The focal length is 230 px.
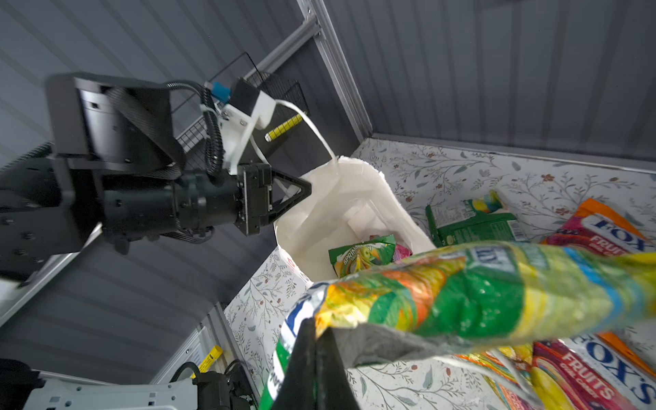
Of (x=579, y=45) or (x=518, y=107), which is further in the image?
(x=518, y=107)

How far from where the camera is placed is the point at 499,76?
458 mm

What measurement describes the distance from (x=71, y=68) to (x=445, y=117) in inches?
31.45

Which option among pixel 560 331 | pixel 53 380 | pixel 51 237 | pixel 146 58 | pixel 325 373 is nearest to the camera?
pixel 325 373

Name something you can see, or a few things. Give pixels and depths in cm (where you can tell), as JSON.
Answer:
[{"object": "green-yellow packet", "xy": [479, 294]}, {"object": "green packet", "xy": [363, 253], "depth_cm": 40.6}]

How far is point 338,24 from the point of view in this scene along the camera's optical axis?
623mm

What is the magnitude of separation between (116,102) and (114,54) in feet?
1.344

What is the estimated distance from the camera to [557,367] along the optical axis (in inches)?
11.14

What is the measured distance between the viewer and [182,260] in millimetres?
604

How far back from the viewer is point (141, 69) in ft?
1.494

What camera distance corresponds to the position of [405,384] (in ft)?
1.199

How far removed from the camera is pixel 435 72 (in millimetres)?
540

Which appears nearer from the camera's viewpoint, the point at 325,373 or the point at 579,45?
the point at 325,373

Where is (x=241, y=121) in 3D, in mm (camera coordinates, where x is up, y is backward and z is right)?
(77, -242, -79)

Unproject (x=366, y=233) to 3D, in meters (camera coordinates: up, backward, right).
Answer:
(-0.074, -0.541, 0.118)

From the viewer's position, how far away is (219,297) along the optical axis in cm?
69.9

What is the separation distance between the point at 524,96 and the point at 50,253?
0.712 metres

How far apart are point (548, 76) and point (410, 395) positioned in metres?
0.559
